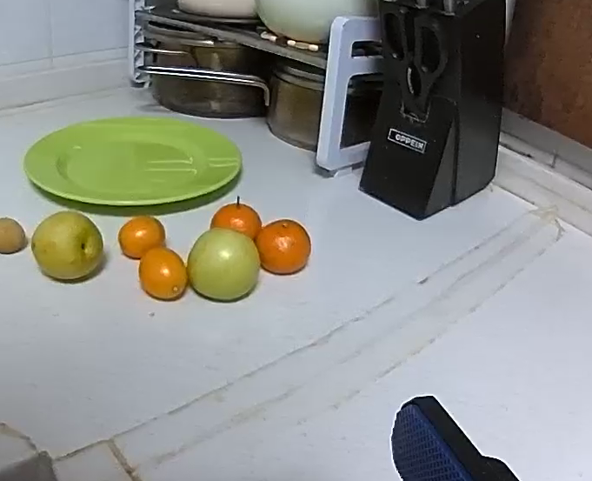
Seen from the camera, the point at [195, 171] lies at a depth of 53.1 cm.
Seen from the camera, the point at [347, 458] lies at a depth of 26.7 cm.
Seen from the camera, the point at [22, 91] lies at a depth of 66.2 cm.
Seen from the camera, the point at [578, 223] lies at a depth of 56.1 cm.
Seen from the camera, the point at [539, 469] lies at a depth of 27.3 cm.
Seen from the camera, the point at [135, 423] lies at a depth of 26.3 cm.
